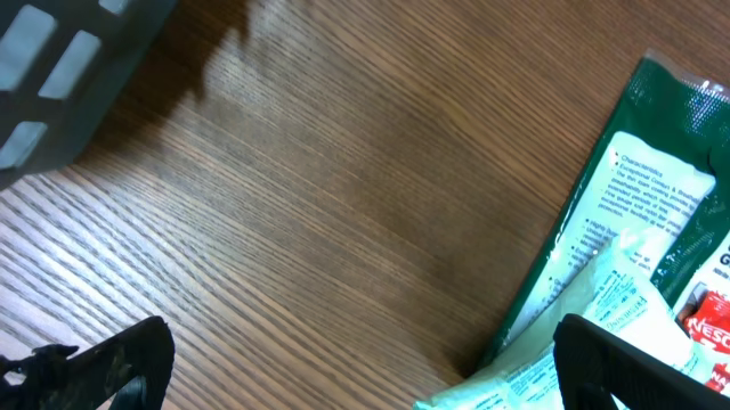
**Which object, point (479, 239) or point (618, 336), has more distance to the camera?**
point (479, 239)

**Say how far point (536, 175) is from point (479, 239).**
about 43mm

**distance from camera to point (536, 175)?**
about 186mm

